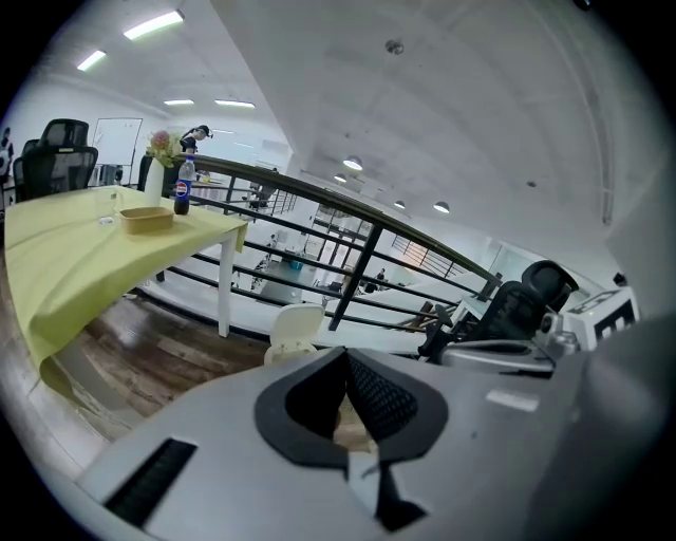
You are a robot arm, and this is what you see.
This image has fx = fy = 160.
Prompt: Could you figure out which of point 343,228 and point 251,342 is farther away?
Response: point 343,228

Prompt: What distance is point 458,141 from the camera at? Use m. Round it. Number only.
Response: 2.5

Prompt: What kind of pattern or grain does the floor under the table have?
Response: The floor has a wood-grain plank pattern in brown tones.

Prompt: Quick one: depth of the point seen at 293,322? Use m. Round it. Number only.
Response: 0.5

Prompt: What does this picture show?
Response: It is a wide-angle view from a gripper in a bright indoor workspace, with a cloth-covered table holding a bottle, a vase of flowers and a box, beside a dark railing that overlooks a lower floor.

Prompt: Who's farther from the camera here, point 227,244 or point 225,140?
Response: point 225,140

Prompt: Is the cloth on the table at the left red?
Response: No, the cloth on that table is yellow-green.

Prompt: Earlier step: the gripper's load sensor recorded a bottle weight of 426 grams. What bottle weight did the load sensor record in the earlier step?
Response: The load sensor recorded a bottle weight of 426 grams.

